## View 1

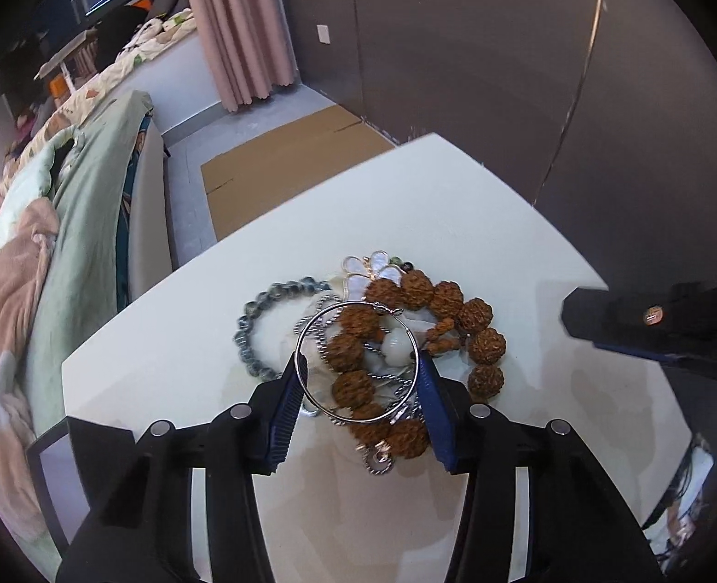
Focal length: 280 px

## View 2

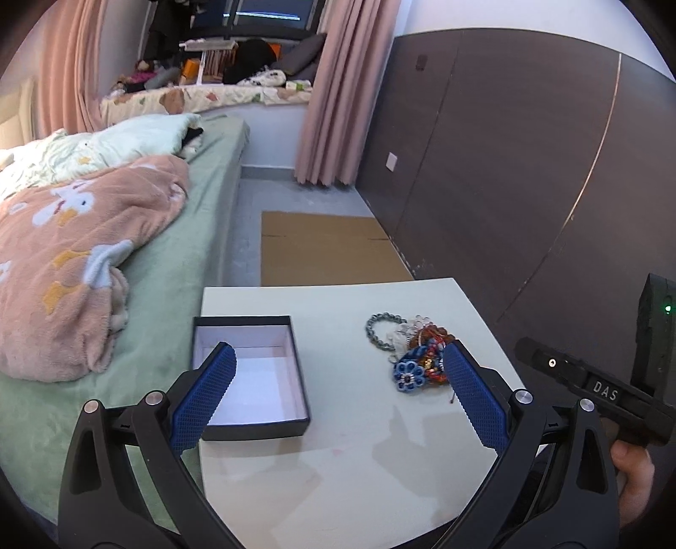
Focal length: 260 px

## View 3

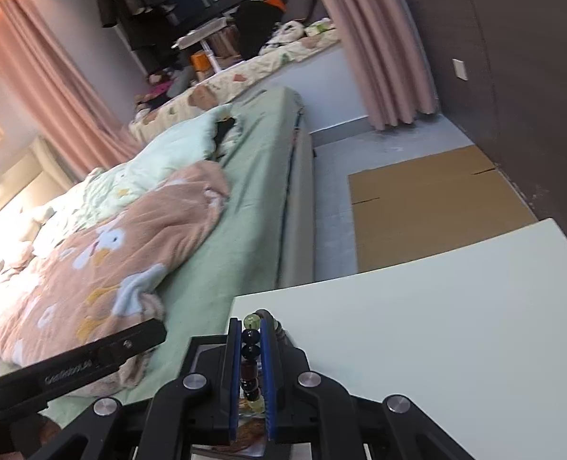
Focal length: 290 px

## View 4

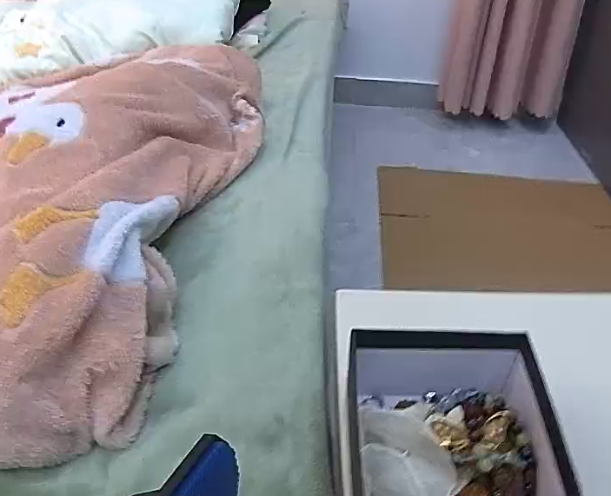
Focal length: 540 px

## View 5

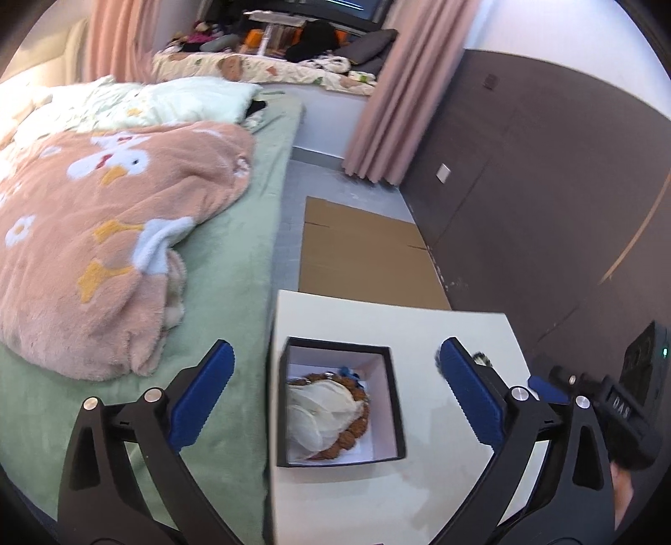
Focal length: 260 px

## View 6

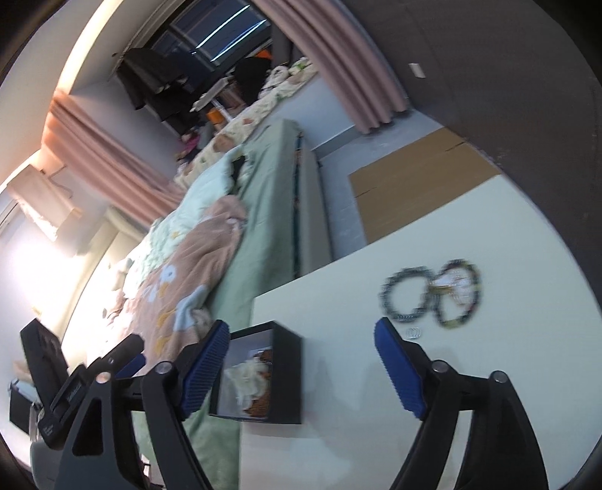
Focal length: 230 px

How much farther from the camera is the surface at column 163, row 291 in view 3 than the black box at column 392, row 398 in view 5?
0.248 m
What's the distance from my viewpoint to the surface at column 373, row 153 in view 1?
Approximately 0.903 m
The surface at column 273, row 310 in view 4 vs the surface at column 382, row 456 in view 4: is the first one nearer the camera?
No
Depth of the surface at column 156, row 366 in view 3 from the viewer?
Approximately 0.342 m
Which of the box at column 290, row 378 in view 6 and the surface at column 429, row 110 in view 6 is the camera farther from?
The surface at column 429, row 110 in view 6
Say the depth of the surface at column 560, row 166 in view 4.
Approximately 1.533 m
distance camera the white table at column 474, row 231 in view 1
Approximately 0.177 m
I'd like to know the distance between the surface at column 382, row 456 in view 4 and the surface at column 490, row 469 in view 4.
Approximately 0.056 m
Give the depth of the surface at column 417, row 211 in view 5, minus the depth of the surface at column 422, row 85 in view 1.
0.919 m
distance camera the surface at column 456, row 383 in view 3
Approximately 0.195 m
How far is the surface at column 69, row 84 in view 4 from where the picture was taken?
Approximately 0.531 m
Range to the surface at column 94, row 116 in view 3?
Approximately 1.605 m
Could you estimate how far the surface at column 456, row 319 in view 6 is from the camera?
Approximately 0.178 m
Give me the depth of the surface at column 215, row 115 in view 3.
Approximately 0.952 m
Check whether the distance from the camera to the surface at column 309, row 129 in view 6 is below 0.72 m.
No
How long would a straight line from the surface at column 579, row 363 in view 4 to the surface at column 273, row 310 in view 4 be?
Approximately 0.231 m
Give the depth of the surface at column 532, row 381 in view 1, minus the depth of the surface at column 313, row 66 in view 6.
-1.086 m
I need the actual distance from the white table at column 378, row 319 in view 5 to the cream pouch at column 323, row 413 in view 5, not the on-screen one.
Approximately 0.172 m
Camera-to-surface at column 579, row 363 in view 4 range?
Approximately 0.344 m
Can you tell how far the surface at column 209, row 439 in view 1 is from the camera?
Approximately 0.062 m
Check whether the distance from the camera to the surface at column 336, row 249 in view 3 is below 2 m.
Yes
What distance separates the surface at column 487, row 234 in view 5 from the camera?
Approximately 0.942 m
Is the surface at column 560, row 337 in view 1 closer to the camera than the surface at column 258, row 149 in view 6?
Yes
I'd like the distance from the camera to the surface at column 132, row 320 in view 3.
Approximately 0.370 m
